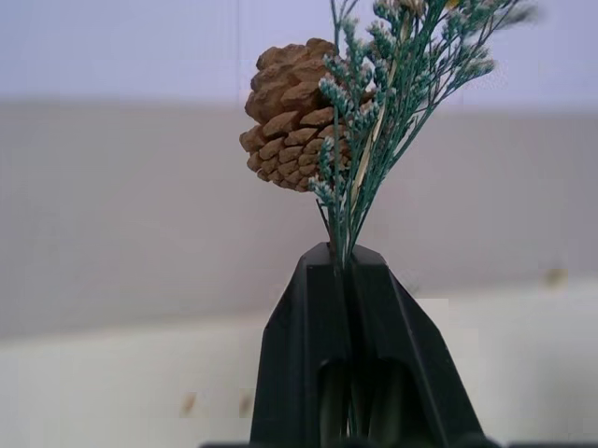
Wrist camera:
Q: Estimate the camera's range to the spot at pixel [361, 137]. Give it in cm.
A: 9.5 centimetres
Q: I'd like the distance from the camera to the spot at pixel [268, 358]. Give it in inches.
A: 2.6 inches
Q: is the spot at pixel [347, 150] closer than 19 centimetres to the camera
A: Yes
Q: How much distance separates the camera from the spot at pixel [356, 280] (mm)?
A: 76 millimetres
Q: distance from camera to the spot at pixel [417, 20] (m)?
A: 0.096 metres
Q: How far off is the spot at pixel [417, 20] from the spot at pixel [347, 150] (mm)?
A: 39 millimetres
